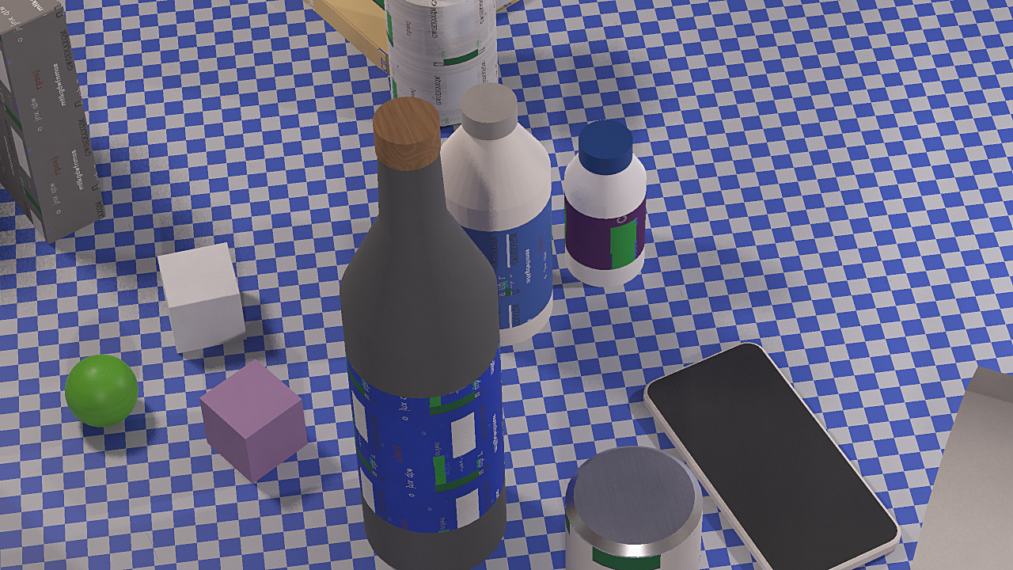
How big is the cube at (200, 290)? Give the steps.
Actual size ≈ 5.5 cm
Opposite edges: (192, 249), (212, 345)
Apparent size = sqrt((212 - 192)^2 + (345 - 249)^2) = 98 px
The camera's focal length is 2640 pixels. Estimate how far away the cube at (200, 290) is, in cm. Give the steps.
Distance from the camera = focal length * actual size / apparent size = 2640 * 5.5 / 98 = 148.2 cm
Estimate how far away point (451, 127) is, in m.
1.596
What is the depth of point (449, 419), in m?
1.282
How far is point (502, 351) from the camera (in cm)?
147.9
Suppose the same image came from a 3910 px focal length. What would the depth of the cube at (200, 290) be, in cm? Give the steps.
Distance from the camera = focal length * actual size / apparent size = 3910 * 5.5 / 98 = 219.4 cm
